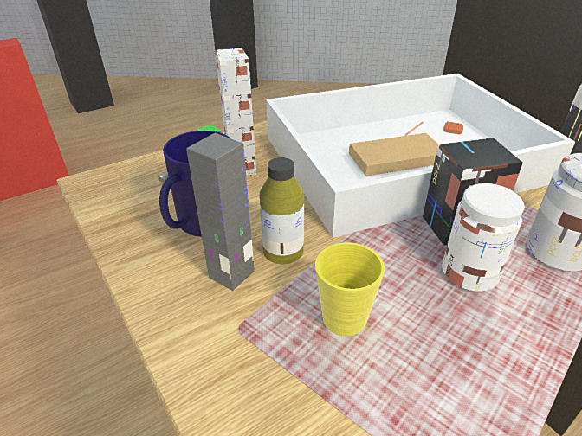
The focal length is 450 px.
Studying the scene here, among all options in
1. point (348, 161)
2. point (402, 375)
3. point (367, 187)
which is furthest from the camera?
point (348, 161)

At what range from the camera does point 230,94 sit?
0.647m

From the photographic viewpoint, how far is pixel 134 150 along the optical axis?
2462mm

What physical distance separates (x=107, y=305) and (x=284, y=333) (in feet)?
4.271

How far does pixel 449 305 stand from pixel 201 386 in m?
0.284

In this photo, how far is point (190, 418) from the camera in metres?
0.417

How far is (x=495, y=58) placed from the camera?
0.989 meters

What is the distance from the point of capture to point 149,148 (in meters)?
2.483

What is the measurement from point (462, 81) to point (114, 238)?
0.689 metres

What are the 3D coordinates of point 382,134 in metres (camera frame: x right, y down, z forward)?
(0.172, -0.157, 0.839)

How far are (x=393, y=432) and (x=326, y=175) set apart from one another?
1.054 feet

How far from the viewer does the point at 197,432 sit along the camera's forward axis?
406 mm

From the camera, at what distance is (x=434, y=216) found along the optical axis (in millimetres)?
607

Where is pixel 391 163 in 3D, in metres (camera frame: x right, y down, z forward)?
(0.163, -0.088, 0.724)

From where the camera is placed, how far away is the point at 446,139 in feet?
2.698

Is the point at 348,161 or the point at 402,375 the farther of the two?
the point at 348,161

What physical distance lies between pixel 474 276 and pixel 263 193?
261 millimetres

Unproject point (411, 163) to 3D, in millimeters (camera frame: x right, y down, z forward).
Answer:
(200, -90, 736)

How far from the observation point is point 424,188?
0.615 meters

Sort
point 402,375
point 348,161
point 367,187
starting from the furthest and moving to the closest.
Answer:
point 348,161 → point 367,187 → point 402,375

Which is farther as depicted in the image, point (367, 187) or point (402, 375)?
point (367, 187)

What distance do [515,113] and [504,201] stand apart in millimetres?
359
